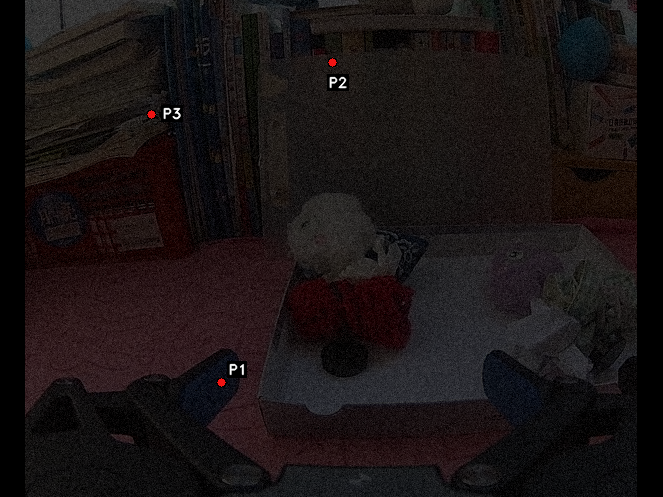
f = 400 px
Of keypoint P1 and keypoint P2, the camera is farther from keypoint P2.
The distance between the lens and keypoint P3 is 343 mm.
